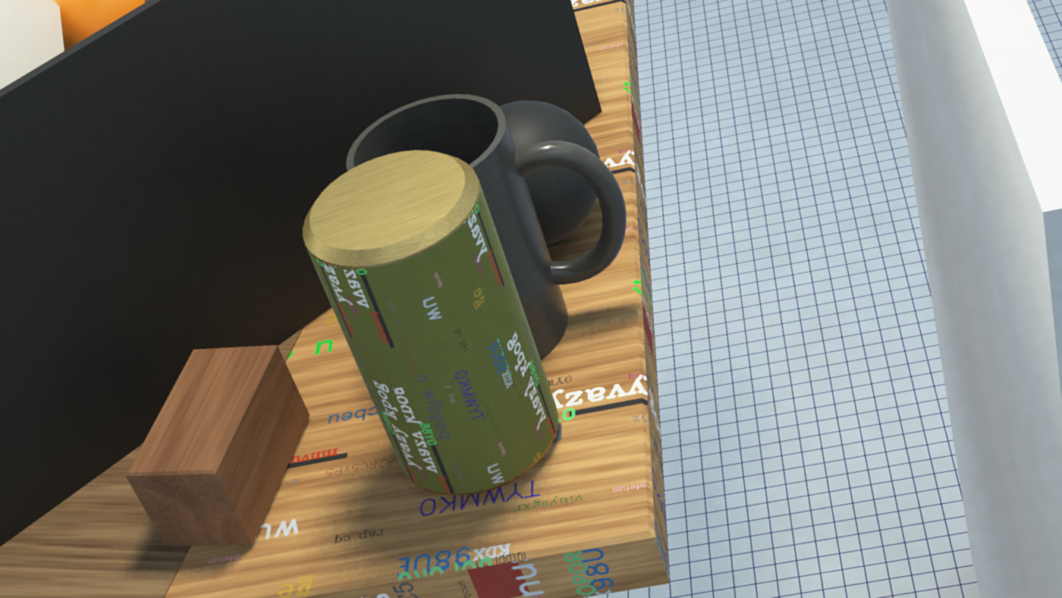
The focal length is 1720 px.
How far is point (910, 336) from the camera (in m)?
1.62
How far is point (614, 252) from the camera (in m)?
0.70
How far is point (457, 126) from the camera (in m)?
0.71
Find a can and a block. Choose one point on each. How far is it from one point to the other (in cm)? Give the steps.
Can: at (433, 320), depth ≈ 60.6 cm
Block: at (219, 446), depth ≈ 65.8 cm
Offset in the image plane ≈ 9.8 cm
Depth offset = 65.8 − 60.6 = 5.2 cm
Straight-line distance = √(offset in the image plane² + depth offset²) = √(9.8² + 5.2²) = 11.1 cm
